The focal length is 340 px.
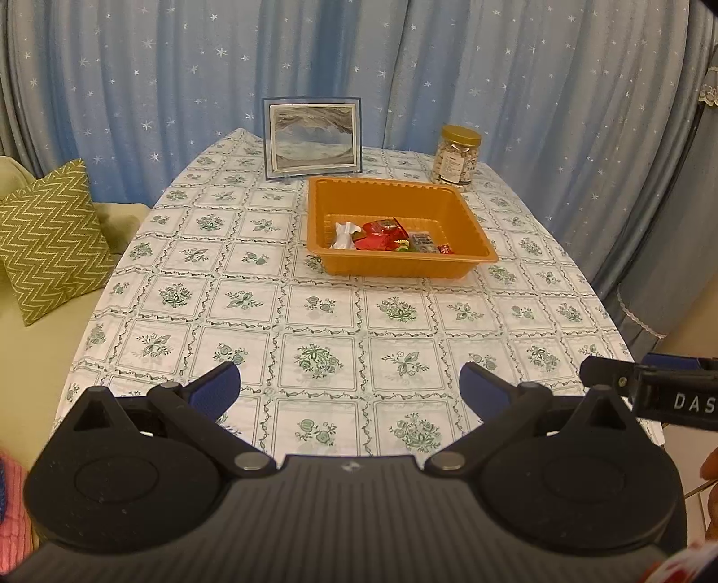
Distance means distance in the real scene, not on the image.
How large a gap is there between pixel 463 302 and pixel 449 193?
22.5 centimetres

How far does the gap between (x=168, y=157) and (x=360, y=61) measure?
25.57 inches

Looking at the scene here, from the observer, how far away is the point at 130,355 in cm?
32.8

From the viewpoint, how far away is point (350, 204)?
578 mm

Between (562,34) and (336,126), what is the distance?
822mm

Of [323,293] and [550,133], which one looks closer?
[323,293]

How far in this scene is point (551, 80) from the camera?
0.784 meters

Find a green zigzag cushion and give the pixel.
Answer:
(49,237)

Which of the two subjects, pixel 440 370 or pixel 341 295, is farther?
pixel 341 295

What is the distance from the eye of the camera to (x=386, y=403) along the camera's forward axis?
33.4cm

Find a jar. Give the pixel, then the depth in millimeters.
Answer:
[456, 159], 677 millimeters

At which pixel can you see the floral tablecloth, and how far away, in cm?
(314, 310), 42.1 cm

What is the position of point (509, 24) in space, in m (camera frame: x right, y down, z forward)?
(0.438, -0.713, 0.633)

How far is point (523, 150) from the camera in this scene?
966 mm

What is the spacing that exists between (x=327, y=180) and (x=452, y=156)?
31.2cm

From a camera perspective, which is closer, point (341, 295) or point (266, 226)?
point (341, 295)

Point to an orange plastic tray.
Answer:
[403, 267]

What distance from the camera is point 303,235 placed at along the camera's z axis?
53.6cm

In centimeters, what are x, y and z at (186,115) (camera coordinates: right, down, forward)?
(-48.7, -49.9, 81.8)

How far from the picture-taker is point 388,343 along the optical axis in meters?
0.395

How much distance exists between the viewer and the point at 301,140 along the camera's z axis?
0.640m
